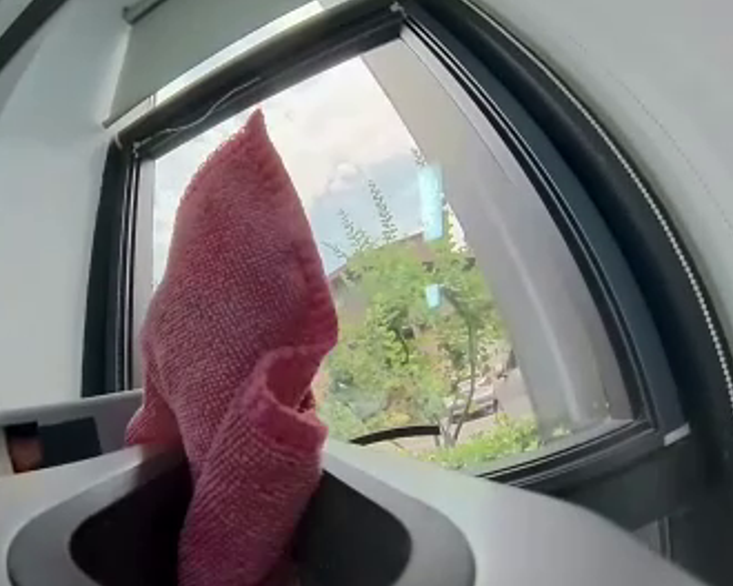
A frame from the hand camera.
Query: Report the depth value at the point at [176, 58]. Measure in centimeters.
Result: approx. 56.8 centimeters
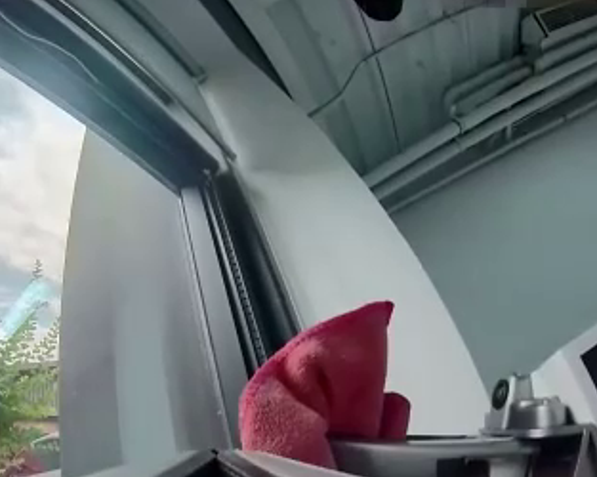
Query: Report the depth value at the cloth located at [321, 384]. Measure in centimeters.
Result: approx. 12.9 centimeters
